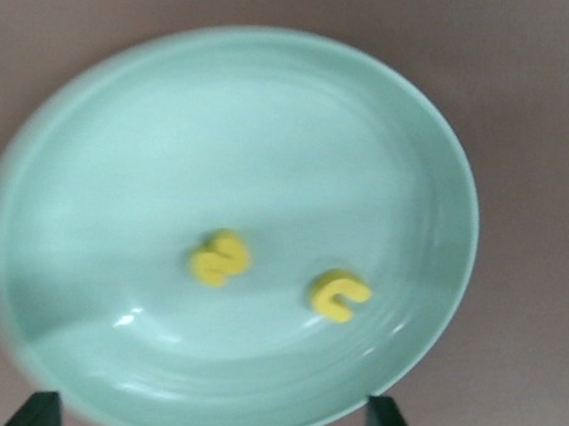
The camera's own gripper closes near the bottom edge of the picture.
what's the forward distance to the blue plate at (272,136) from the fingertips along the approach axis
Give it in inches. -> 2.4 in.
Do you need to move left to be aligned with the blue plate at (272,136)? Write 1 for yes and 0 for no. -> 0
